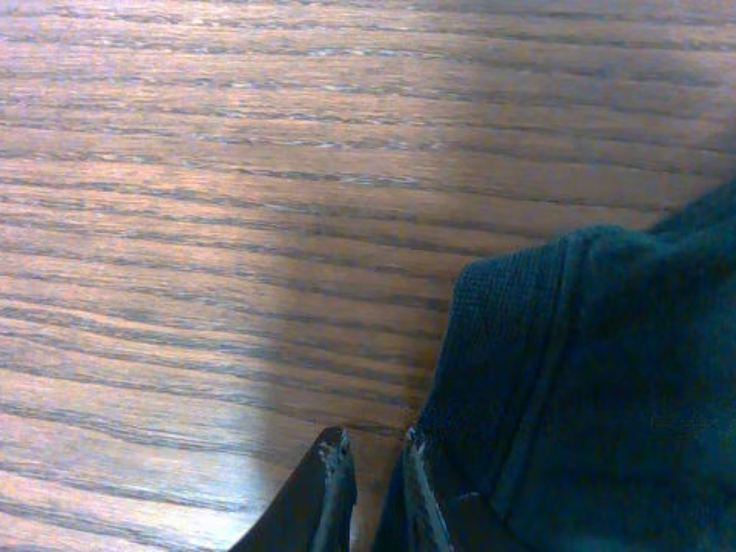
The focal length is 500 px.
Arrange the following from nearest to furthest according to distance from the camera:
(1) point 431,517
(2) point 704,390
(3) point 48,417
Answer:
(1) point 431,517, (2) point 704,390, (3) point 48,417

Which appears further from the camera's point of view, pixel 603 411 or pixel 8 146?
pixel 8 146

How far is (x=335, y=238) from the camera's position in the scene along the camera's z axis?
0.101 metres

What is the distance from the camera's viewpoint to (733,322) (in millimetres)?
88

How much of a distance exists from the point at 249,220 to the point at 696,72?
0.297 feet

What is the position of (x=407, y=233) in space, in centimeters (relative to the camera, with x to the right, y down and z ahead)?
(0.8, -0.8, 9.8)

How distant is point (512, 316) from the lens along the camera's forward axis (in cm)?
9.4

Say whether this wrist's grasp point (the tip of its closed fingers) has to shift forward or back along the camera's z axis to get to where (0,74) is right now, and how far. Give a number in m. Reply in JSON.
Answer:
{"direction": "forward", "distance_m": 0.018}

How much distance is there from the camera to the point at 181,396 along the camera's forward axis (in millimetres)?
105

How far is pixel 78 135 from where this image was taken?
11.0 cm

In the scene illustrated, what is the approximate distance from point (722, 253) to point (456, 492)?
66 mm

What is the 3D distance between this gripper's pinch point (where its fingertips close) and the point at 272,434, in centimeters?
2.2

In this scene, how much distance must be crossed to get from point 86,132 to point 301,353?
68 millimetres

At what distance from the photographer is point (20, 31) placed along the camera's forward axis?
0.112 metres

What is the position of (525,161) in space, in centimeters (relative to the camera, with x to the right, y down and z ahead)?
(3.0, -2.2, 9.5)

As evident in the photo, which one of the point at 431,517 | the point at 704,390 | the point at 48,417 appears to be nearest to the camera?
the point at 431,517

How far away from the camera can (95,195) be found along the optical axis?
10.9cm

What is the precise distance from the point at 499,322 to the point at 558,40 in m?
0.055

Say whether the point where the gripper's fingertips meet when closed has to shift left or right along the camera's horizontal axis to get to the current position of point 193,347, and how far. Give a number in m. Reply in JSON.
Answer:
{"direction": "left", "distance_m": 0.037}

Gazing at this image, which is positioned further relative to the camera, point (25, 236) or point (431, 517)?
point (25, 236)

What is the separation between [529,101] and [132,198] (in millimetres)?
84

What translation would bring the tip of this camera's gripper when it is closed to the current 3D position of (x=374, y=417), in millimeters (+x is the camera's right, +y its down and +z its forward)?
(0, -6, 4)

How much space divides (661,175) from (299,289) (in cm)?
7.3

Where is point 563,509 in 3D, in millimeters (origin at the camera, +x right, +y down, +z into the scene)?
(37, 44, 93)

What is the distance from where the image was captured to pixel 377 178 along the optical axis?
9.9 centimetres

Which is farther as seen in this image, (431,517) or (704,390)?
(704,390)

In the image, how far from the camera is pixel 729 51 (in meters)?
0.090
